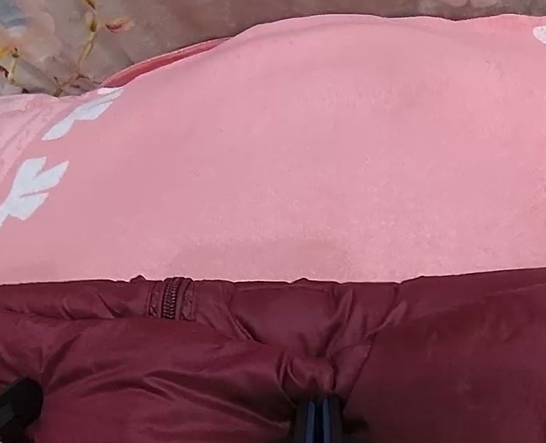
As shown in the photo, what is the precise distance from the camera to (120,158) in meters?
0.348

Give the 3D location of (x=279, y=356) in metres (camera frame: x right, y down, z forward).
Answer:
(0.002, 0.041, 0.121)

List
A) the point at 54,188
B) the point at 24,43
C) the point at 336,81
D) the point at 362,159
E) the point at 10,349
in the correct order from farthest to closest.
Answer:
the point at 24,43 > the point at 54,188 > the point at 336,81 > the point at 362,159 > the point at 10,349

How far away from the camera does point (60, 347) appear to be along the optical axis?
0.142 m

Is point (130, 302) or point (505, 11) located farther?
point (505, 11)

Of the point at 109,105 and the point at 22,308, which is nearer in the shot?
the point at 22,308

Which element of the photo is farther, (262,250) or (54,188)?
(54,188)

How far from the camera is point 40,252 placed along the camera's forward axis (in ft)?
0.919

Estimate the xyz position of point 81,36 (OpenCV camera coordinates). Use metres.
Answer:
(-0.270, -0.270, 0.490)

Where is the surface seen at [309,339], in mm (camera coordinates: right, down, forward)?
(12, 38, 128)

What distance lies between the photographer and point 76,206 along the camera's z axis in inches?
12.34

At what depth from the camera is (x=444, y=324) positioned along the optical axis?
0.110m

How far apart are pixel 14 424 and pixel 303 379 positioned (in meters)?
0.110

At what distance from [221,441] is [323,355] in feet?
0.140

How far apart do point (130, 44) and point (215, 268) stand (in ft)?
1.429

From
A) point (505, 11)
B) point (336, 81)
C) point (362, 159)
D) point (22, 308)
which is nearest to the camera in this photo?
point (22, 308)

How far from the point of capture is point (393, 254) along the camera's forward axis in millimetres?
177

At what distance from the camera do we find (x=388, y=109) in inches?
10.82

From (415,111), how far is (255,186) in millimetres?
121

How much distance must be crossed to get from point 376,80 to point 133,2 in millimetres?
337

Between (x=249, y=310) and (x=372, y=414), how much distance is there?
2.23 inches

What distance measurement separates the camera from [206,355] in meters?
0.124

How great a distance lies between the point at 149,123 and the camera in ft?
1.226
